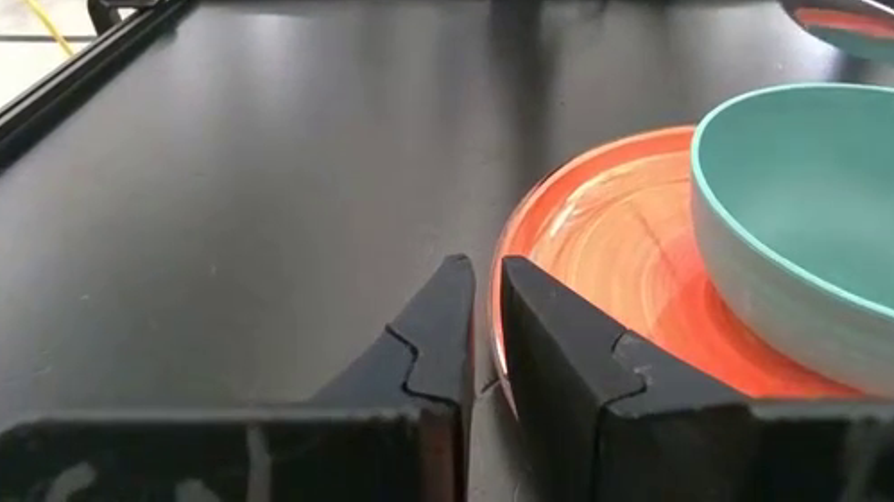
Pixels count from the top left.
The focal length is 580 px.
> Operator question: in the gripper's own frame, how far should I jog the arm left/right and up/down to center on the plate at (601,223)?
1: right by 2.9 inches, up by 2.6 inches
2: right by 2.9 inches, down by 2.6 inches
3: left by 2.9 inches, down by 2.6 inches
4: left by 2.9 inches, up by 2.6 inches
2
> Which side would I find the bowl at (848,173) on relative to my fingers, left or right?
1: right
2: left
1
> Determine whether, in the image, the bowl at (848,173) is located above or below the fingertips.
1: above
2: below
1
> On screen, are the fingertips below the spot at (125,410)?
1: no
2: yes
1
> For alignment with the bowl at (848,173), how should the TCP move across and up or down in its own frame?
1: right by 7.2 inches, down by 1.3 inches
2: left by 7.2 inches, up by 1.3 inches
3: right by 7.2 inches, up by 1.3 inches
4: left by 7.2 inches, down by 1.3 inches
1
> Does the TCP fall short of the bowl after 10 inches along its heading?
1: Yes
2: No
2
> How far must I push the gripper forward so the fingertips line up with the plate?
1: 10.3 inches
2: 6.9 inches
2
